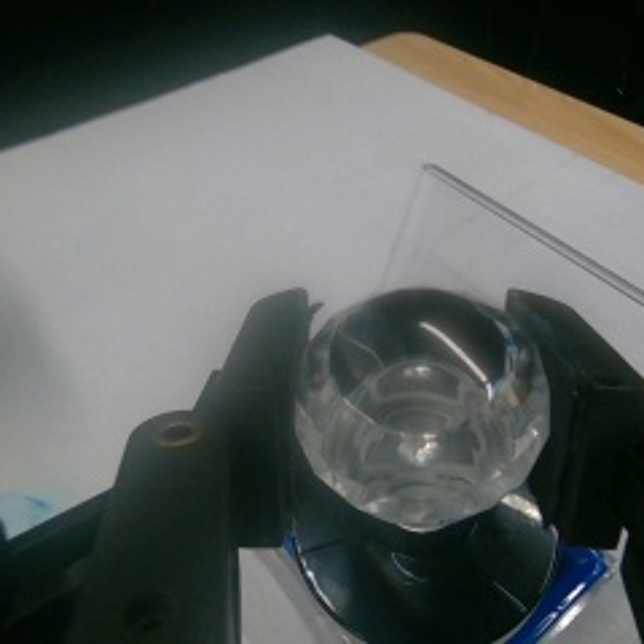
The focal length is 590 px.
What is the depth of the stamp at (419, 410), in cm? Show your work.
Physical size: about 3.4 cm
Opposite edges: (378, 516), (464, 299)
Size in the image = sqrt((464 - 378)^2 + (516 - 299)^2) = 233 px
Depth = focal length * physical size / size in the image = 590 * 3.4 / 233 = 8.6 cm
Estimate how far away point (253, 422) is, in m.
0.076
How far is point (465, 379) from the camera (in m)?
0.084
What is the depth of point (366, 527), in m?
0.090
